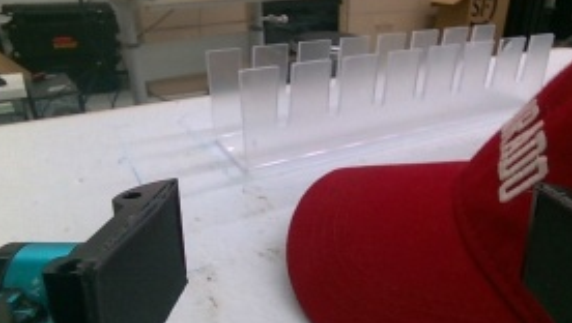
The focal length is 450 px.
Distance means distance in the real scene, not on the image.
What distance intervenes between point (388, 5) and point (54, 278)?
10.708ft

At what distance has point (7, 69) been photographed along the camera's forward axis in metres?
2.28

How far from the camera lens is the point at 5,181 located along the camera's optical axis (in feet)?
0.99

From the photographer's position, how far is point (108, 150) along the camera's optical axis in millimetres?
344

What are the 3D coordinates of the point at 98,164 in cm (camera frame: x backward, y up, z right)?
(-32.1, -0.3, -13.1)

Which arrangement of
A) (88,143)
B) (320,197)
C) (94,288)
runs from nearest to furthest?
(94,288), (320,197), (88,143)

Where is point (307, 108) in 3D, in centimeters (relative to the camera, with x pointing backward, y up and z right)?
(-30.5, 3.5, 1.5)

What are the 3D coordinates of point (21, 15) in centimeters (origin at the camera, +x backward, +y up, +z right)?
(-242.4, 75.2, -136.2)

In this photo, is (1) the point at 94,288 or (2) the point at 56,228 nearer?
(1) the point at 94,288

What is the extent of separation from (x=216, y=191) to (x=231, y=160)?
0.149ft

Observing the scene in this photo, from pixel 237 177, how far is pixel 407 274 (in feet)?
0.52

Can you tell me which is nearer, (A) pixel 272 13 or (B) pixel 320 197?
(B) pixel 320 197

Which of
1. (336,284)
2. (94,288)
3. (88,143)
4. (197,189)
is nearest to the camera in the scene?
(94,288)

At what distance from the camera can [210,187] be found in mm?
288

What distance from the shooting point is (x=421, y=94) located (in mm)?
346

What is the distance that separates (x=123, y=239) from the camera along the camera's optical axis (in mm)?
76

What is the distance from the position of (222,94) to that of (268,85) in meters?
0.07

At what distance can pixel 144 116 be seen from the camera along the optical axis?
408 mm

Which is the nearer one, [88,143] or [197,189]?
[197,189]

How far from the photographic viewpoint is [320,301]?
0.18 m

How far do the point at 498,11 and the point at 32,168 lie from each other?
3.29m

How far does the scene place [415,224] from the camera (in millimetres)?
180

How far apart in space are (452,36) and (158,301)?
16.08 inches
